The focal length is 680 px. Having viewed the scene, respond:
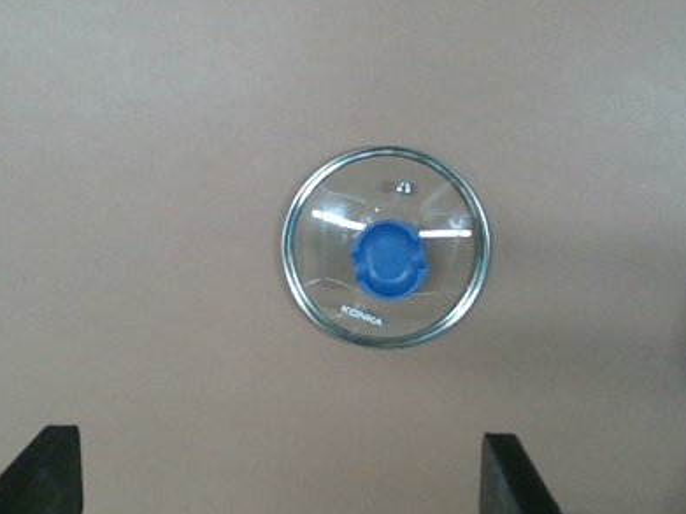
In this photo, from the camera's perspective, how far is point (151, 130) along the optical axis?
22.02 inches

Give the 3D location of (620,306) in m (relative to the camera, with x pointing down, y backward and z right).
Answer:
(0.041, -0.592, 0.238)

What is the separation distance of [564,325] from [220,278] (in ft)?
0.98

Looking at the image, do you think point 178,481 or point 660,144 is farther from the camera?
point 178,481

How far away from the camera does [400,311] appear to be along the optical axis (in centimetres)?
58.9

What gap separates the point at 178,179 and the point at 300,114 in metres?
0.12

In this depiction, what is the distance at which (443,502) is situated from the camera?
62.0 centimetres

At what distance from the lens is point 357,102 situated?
558 millimetres

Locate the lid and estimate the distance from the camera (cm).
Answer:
(385,246), 51.8 cm

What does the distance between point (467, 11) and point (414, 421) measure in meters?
0.35

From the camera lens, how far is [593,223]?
0.58 metres

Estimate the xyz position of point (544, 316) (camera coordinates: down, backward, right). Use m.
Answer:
(0.050, -0.593, 0.173)

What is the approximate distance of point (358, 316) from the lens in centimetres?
58.9

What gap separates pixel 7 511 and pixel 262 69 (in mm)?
478

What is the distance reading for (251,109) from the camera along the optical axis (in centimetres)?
55.8

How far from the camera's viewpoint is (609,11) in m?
0.55

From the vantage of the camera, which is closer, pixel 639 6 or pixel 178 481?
pixel 639 6
